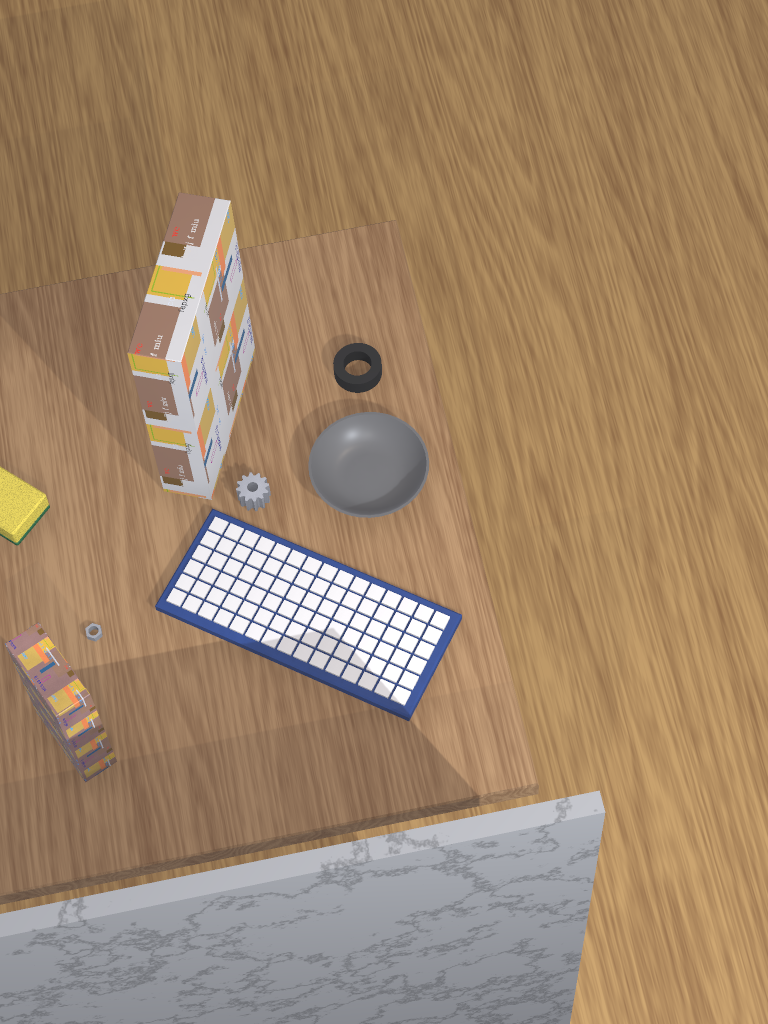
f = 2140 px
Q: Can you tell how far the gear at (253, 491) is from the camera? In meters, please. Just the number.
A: 2.36
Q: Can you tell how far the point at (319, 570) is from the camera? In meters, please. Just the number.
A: 2.30
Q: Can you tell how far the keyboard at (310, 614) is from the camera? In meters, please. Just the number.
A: 2.27
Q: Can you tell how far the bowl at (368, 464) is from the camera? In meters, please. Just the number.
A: 2.37
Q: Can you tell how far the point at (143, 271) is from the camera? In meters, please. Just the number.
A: 2.50
